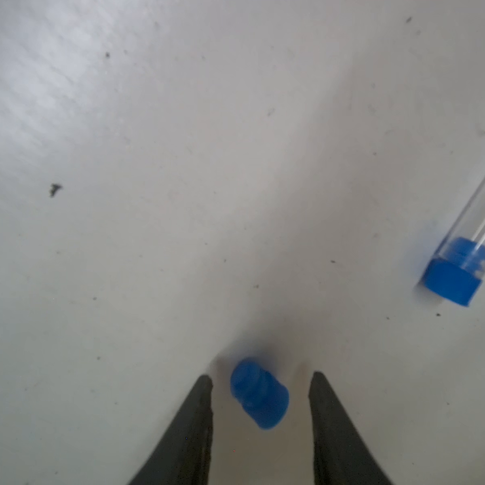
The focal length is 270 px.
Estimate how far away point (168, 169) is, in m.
0.080
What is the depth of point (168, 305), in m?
0.096
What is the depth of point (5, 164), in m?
0.072
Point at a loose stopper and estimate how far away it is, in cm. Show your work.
Location: (260, 393)
Endpoints: (236, 366), (282, 418)
Size in the image = √((282 − 236)² + (418 − 366)²) = 69 px
Real size ≈ 2.5 cm
Depth = focal length × real size / size in the image = 270 × 2.5 / 69 = 9.8 cm
